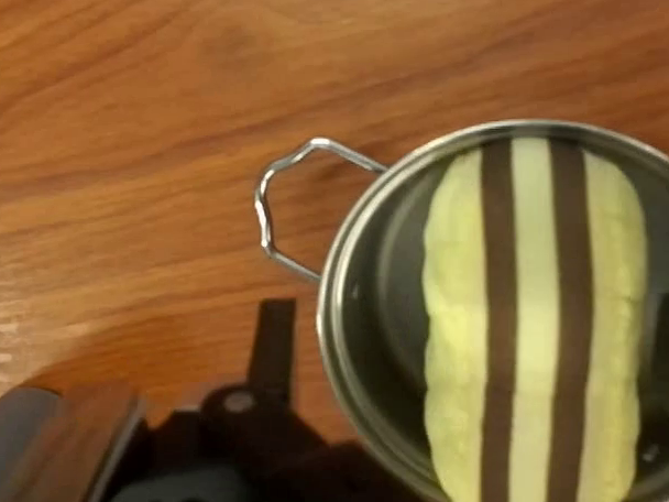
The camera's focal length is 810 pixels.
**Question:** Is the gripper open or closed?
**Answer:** Can't tell from this view

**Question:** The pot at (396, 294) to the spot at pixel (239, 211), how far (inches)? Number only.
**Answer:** 2.5

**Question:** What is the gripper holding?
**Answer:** It doesn't appear to be holding anything in this view.

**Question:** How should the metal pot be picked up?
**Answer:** Grip it by its wire handle or rim and keep it level so the striped item inside doesn't fall out.

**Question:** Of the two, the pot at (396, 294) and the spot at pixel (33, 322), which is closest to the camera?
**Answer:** pot at (396, 294)

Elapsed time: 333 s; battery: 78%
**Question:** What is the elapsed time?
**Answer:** 333 s

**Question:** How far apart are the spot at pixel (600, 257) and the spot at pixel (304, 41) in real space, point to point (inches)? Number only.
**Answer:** 4.0

